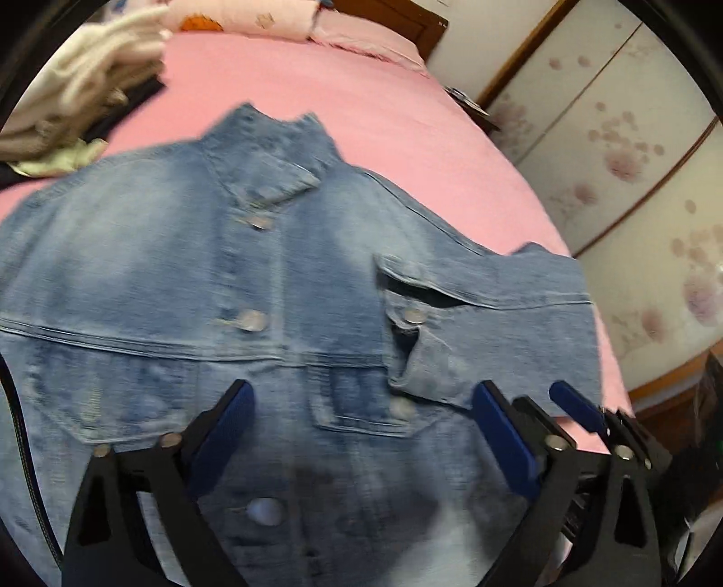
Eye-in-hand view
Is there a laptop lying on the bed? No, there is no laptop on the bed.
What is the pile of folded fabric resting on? The pile of folded fabric is resting on the bed.
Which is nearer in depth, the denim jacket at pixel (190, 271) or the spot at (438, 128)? denim jacket at pixel (190, 271)
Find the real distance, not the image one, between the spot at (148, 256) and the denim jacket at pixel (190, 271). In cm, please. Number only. 3.5
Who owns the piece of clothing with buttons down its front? I can't tell from the photo who owns it.
